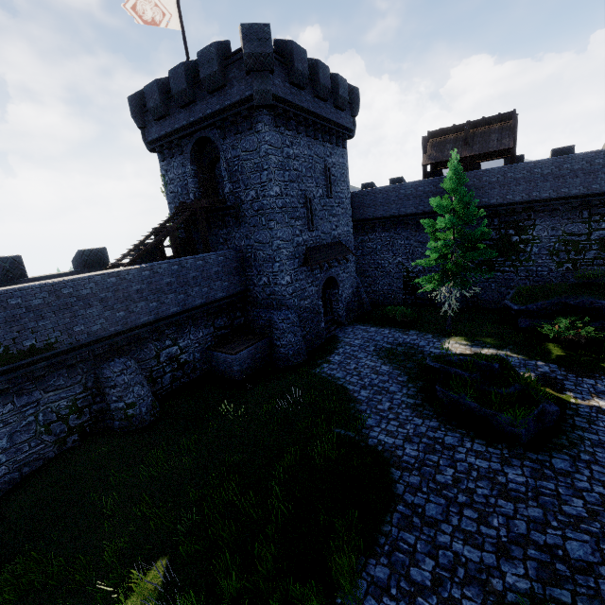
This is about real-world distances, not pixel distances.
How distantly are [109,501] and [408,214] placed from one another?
85.3 feet

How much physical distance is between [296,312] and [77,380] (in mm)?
11023

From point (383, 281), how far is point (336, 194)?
1054 cm

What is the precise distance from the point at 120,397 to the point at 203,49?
17.2 meters

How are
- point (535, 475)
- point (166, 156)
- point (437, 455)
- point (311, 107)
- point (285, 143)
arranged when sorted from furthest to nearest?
point (166, 156)
point (311, 107)
point (285, 143)
point (437, 455)
point (535, 475)

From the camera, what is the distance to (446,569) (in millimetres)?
6535

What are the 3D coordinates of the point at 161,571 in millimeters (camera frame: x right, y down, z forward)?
(-3446, 6557, 7375)

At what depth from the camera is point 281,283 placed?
17750 millimetres

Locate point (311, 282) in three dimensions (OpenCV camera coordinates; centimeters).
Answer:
(59, -133, 1984)

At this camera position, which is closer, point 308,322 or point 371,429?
point 371,429

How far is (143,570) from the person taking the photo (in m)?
7.52

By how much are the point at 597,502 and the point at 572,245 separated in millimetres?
19951

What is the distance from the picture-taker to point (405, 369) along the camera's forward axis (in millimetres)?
15719

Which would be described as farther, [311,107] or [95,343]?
[311,107]

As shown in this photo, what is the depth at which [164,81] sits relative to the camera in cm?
1803

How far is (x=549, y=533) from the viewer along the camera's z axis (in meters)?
6.64

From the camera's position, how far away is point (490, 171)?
71.7 ft

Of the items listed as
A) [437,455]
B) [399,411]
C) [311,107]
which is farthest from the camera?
[311,107]

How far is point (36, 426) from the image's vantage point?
11.3 meters

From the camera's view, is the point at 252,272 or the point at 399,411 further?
the point at 252,272

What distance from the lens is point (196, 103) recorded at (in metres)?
17.1

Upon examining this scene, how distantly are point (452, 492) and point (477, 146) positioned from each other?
77.7 feet

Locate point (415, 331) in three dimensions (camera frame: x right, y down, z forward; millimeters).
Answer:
(7556, 1929, 20234)
